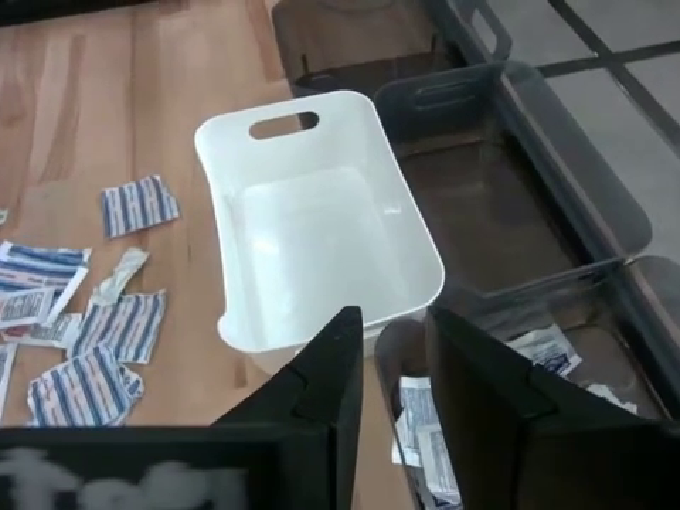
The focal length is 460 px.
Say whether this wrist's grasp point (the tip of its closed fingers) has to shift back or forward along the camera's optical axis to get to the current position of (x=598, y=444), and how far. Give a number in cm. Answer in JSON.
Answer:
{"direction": "back", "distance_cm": 6.5}

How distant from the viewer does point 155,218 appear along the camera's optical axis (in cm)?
40.8

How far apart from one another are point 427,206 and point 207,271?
0.632 ft

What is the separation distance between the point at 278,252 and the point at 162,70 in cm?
28.8

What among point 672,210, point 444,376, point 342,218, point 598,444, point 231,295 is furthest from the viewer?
point 672,210

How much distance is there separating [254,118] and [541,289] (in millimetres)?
248

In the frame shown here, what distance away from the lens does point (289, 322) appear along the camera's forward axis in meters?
0.35

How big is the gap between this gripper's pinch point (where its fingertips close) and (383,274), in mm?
260

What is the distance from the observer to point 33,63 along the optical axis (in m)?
0.54

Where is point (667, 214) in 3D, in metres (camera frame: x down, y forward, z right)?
(-0.122, 1.334, 0.986)

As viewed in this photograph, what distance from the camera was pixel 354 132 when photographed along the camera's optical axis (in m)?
0.39

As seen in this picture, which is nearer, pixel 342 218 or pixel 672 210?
pixel 342 218

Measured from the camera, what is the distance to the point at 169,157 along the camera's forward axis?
0.45 m

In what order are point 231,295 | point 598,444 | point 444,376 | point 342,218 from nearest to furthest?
point 598,444 → point 444,376 → point 231,295 → point 342,218

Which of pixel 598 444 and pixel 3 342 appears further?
pixel 3 342

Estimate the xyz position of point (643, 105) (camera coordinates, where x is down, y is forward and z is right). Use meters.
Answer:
(-0.529, 1.573, 1.076)

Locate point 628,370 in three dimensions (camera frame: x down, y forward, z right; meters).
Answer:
(0.079, 0.307, 0.199)

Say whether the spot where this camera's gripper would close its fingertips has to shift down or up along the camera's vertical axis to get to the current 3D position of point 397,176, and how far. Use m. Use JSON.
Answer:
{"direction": "up", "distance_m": 0.074}

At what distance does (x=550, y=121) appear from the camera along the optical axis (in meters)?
0.35

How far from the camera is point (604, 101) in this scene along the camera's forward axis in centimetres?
159.6

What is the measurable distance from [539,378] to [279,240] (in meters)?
0.34

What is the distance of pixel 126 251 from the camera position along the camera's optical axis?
1.290ft

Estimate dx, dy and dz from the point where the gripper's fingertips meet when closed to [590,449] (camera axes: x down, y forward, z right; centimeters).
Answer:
(0.1, -6.4, 1.0)

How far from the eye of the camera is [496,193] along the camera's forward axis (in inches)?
15.66

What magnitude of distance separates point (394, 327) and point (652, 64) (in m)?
1.97

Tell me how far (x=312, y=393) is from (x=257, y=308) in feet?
0.98

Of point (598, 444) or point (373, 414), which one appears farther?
point (373, 414)
